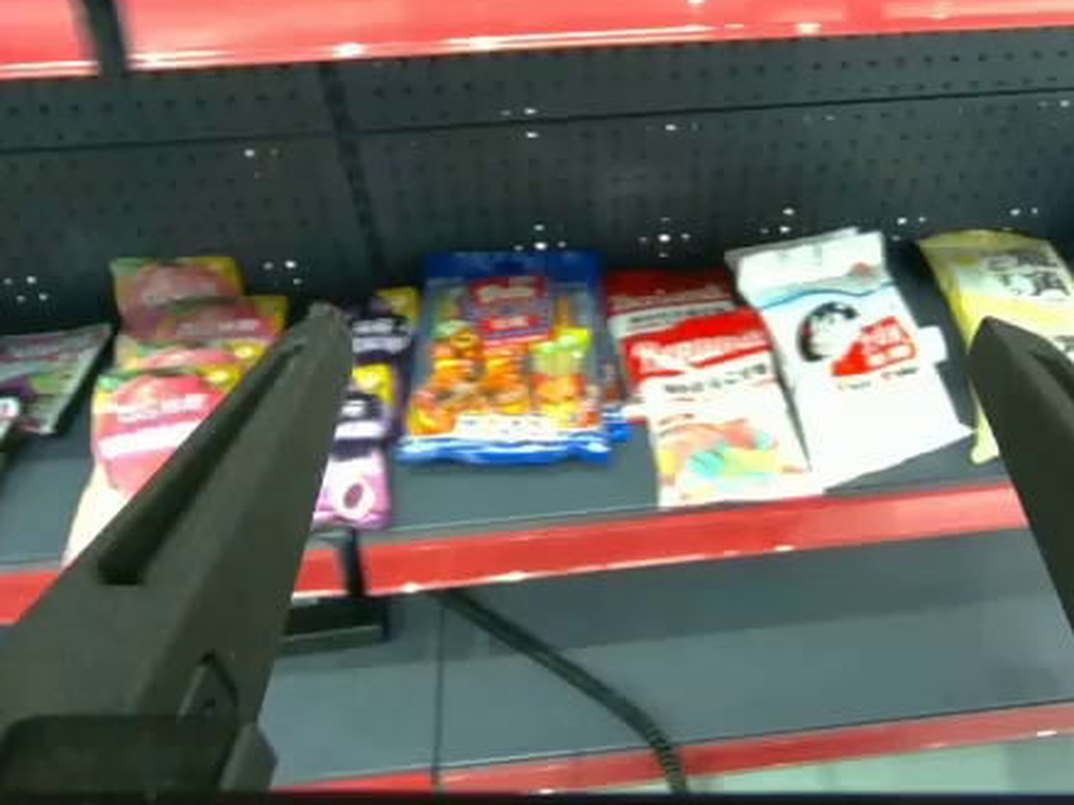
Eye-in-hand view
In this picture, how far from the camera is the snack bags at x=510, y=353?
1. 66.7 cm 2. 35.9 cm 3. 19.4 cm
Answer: 1
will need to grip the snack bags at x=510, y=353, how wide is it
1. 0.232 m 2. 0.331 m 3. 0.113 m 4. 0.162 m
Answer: 4
